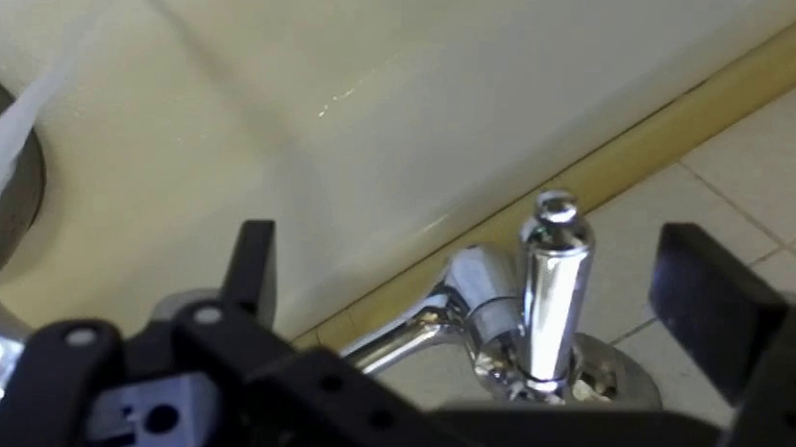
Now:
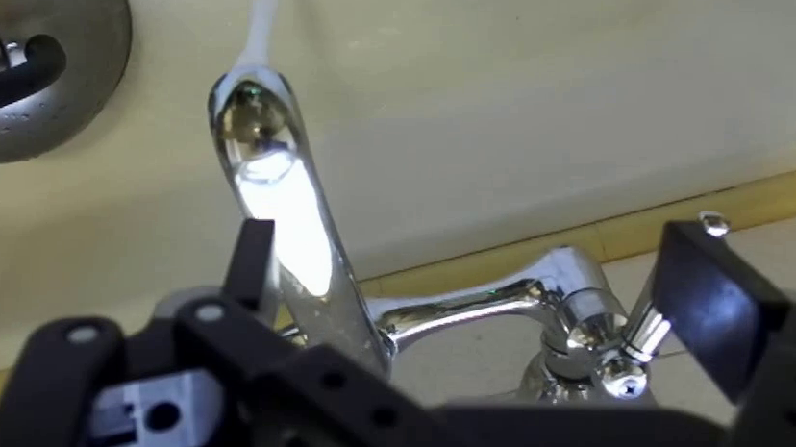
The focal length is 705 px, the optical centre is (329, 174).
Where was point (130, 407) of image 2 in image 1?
on the gripper
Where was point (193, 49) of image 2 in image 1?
[103, 126]
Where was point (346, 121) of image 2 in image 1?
[285, 142]
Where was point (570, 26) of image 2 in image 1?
out of view
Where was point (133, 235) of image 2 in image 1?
hidden
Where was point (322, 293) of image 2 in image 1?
hidden
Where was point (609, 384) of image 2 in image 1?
hidden
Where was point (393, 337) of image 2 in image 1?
hidden
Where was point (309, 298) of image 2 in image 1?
out of view
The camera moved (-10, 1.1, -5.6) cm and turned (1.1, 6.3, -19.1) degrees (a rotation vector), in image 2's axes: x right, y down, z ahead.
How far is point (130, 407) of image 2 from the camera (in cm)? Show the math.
In image 1: it moves with the camera, so can't triangulate
Depth: about 11.1 cm
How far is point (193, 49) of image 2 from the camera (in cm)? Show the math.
In image 1: (103, 126)
Lens distortion: small
Without the rotation = (103, 126) rotated by (-1.1, -6.3, 19.1) degrees = (44, 50)
Parallax in x = 44 - 193 = -149 px
Pixels from centre = 44 - 329 = -285 px
Depth = (focal length * move right - pixels from centre * move ahead) / parallax = (705 * (-10) - (-285) * (-5.6)) / (-149) = (-7050 - 1596) / (-149) = -8646 / (-149) = 58.0 cm
